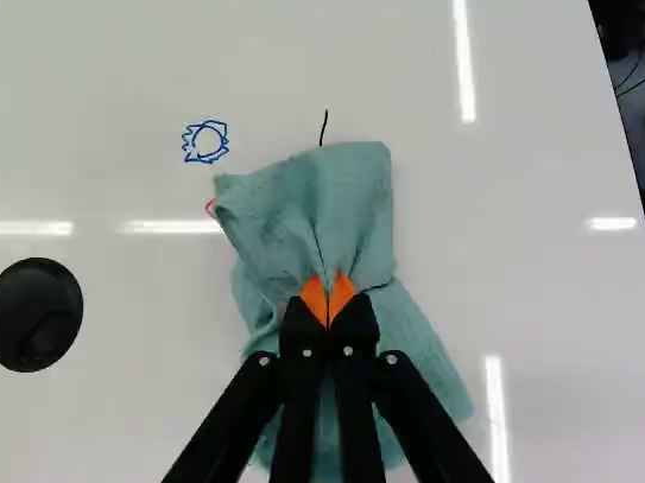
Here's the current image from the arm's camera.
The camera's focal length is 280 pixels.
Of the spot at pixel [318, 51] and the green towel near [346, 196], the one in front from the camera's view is the green towel near [346, 196].
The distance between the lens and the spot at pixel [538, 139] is 236 millimeters.
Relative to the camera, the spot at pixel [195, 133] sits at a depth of 244 millimeters.
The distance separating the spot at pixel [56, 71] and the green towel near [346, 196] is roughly 297 millimeters.
